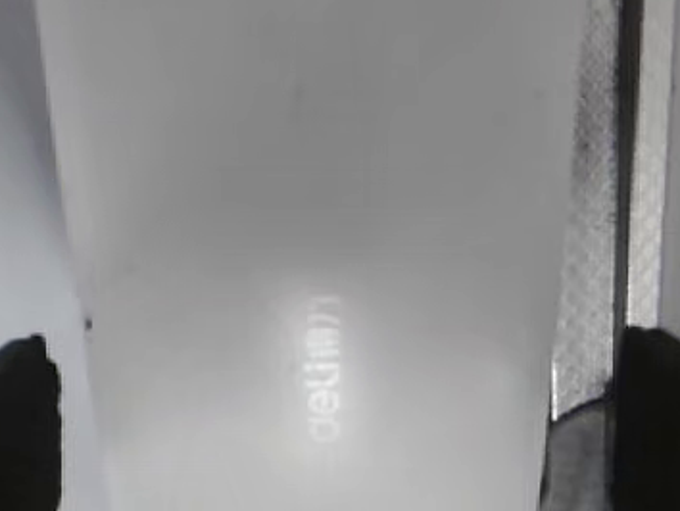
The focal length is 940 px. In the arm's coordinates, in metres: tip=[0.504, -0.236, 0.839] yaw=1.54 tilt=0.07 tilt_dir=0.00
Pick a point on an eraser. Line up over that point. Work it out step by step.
Eraser: pixel (321, 239)
Spot straight below the gripper: (332, 380)
Error right in the image: about -0.002 m
Error up in the image: about 0.021 m
Image right, in the arm's axes = (cos(yaw), sin(yaw)) = (cos(1.54), sin(1.54)) = (0.031, 1.000)
Image up, in the arm's axes = (-sin(yaw), cos(yaw)) = (-1.000, 0.031)
Move = error right * image right + error up * image up = -0.002 * (0.031, 1.000) + 0.021 * (-1.000, 0.031) = (-0.021, -0.001) m
Target = tip + move = (0.504, -0.236) + (-0.021, -0.001) = (0.483, -0.237) m
Length of the move = sqrt((-0.021)^2 + (-0.001)^2) = 0.021 m
Already lined up (within 0.02 m)? 0.021 >= 0.02, so no
